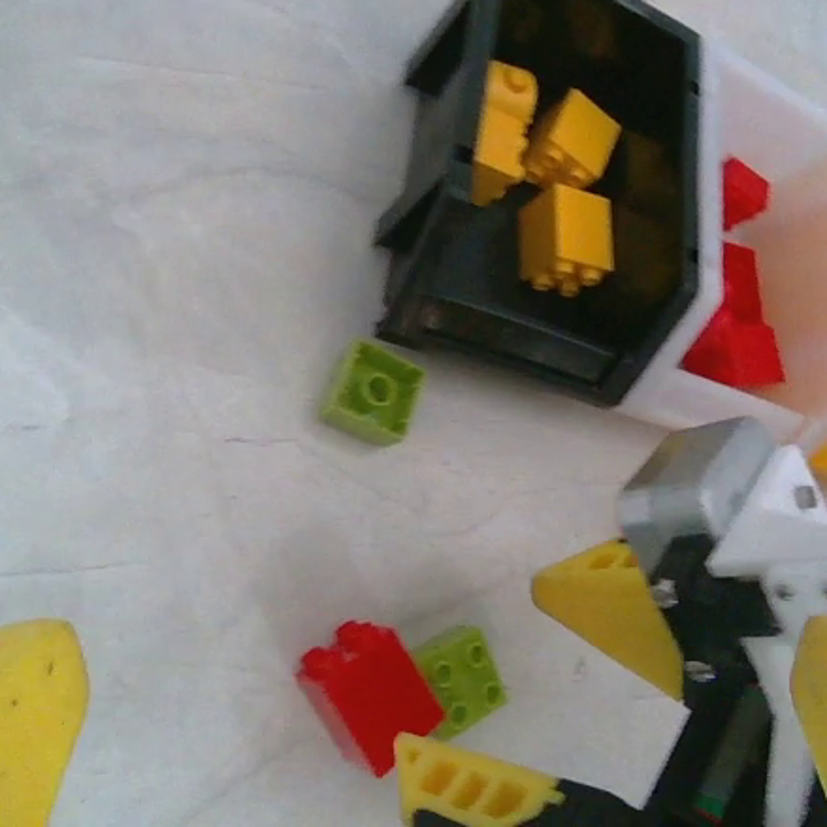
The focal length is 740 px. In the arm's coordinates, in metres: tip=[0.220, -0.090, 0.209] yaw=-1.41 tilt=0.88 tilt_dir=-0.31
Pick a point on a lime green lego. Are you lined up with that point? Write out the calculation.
Lime green lego: pixel (370, 402)
Spot straight below the gripper: (166, 630)
Gap right in the image ≈ 0.064 m
Gap up in the image ≈ 0.085 m
Image right, in the arm's axes = (cos(yaw), sin(yaw)) = (cos(-1.41), sin(-1.41)) = (0.160, -0.987)
Image up, in the arm's axes = (-sin(yaw), cos(yaw)) = (0.987, 0.160)
Move = gap right × image right + gap up × image up = 0.064 × (0.160, -0.987) + 0.085 × (0.987, 0.160) = (0.094, -0.050) m
Target = tip + move = (0.220, -0.090) + (0.094, -0.050) = (0.314, -0.140) m
Length of the move = √(0.094² + (-0.050)²) = 0.106 m
Lined up (within 0.02 m)? 0.106 ≥ 0.02, so no
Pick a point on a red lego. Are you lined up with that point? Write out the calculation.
Red lego: pixel (364, 686)
Spot straight below the gripper: (166, 630)
Gap right in the image ≈ 0.062 m
Gap up in the image ≈ -0.019 m
Image right, in the arm's axes = (cos(yaw), sin(yaw)) = (cos(-1.41), sin(-1.41)) = (0.160, -0.987)
Image up, in the arm's axes = (-sin(yaw), cos(yaw)) = (0.987, 0.160)
Move = gap right × image right + gap up × image up = 0.062 × (0.160, -0.987) + (-0.019) × (0.987, 0.160) = (-0.009, -0.064) m
Target = tip + move = (0.220, -0.090) + (-0.009, -0.064) = (0.211, -0.154) m
Length of the move = √((-0.009)² + (-0.064)²) = 0.065 m
Lined up (within 0.02 m)? 0.065 ≥ 0.02, so no
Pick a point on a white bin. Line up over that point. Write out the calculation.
White bin: pixel (812, 238)
Spot straight below the gripper: (166, 630)
Gap right in the image ≈ 0.309 m
Gap up in the image ≈ 0.198 m
Image right, in the arm's axes = (cos(yaw), sin(yaw)) = (cos(-1.41), sin(-1.41)) = (0.160, -0.987)
Image up, in the arm's axes = (-sin(yaw), cos(yaw)) = (0.987, 0.160)
Move = gap right × image right + gap up × image up = 0.309 × (0.160, -0.987) + 0.198 × (0.987, 0.160) = (0.245, -0.273) m
Target = tip + move = (0.220, -0.090) + (0.245, -0.273) = (0.465, -0.363) m
Length of the move = √(0.245² + (-0.273)²) = 0.367 m
Lined up before the move (within 0.02 m)? 0.367 ≥ 0.02, so no
